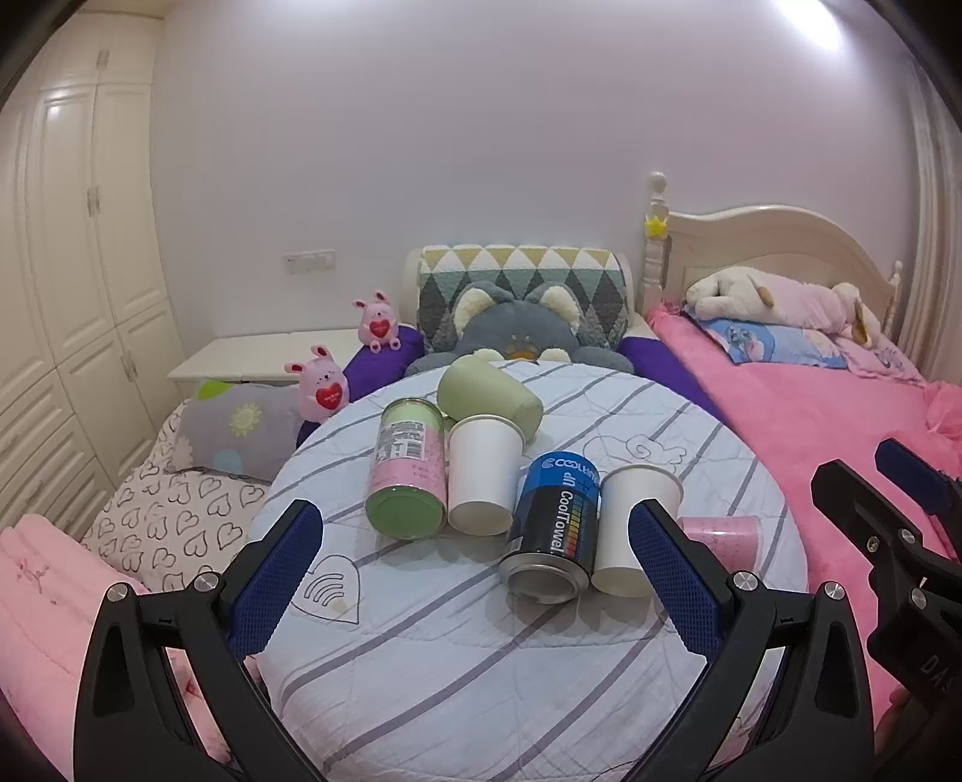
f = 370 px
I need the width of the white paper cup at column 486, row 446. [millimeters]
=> 54 mm.
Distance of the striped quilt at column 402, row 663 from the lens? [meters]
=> 0.188 m.
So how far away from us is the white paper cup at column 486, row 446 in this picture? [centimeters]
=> 29.8 cm.
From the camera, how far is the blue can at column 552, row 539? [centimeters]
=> 21.6 cm.
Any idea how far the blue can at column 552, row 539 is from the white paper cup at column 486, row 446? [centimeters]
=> 10.3 cm.
